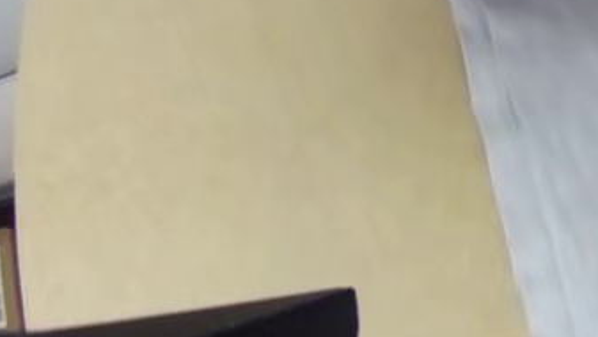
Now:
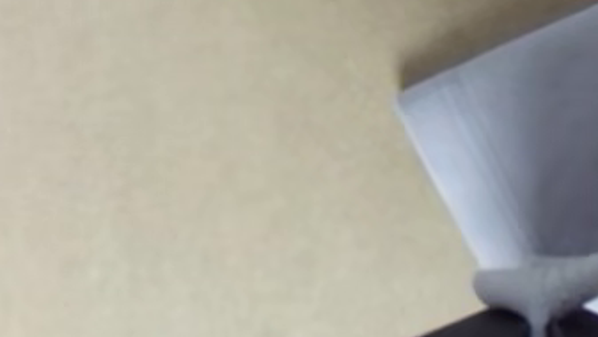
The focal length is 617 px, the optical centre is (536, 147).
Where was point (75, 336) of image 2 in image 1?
out of view
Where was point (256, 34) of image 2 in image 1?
out of view
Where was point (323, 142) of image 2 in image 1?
out of view
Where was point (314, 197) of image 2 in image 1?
out of view
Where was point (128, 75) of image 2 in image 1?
out of view
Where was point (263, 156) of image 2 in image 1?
out of view
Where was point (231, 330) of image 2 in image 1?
out of view
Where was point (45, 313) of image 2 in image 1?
out of view
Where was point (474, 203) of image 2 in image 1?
out of view
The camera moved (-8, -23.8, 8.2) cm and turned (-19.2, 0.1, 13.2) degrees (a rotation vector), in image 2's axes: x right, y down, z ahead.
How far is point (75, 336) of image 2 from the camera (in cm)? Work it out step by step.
In image 1: out of view, so can't triangulate
Depth by eye ≈ 15.8 cm
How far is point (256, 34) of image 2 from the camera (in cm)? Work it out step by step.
In image 1: out of view, so can't triangulate
Depth by eye ≈ 16.5 cm
